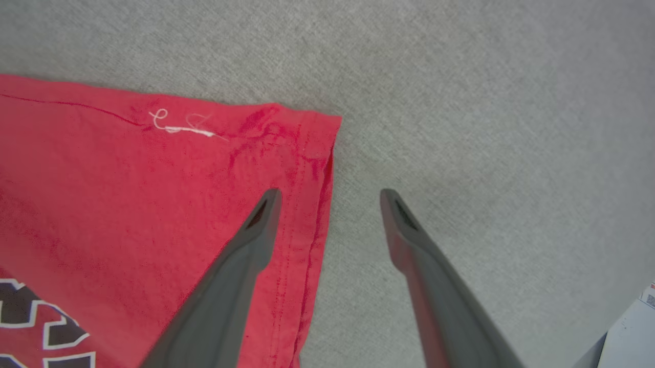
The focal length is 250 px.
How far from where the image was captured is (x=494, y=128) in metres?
0.156

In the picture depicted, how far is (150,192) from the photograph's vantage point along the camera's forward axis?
14.3cm

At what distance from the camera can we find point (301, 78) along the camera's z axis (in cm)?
13.5

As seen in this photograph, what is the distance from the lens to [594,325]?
0.223 metres

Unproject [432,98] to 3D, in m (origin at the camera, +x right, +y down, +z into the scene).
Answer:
(0.062, -0.049, 0.146)

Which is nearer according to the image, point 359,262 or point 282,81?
point 282,81

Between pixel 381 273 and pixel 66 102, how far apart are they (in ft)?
0.679

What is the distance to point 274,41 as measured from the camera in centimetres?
12.9

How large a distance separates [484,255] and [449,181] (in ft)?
0.219

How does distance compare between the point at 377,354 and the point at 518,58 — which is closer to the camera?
the point at 518,58

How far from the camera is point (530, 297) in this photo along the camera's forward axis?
197 millimetres

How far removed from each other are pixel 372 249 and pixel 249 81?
12.6 centimetres

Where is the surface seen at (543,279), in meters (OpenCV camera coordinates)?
(0.174, 0.079, 0.194)

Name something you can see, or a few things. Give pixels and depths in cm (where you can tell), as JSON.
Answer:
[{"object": "loose white thread", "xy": [179, 128]}, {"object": "hem", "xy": [307, 132], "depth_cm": 13.4}]

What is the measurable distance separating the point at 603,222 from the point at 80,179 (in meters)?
0.364

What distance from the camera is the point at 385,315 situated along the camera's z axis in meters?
0.183

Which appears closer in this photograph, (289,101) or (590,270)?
(289,101)

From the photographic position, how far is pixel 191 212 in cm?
14.8
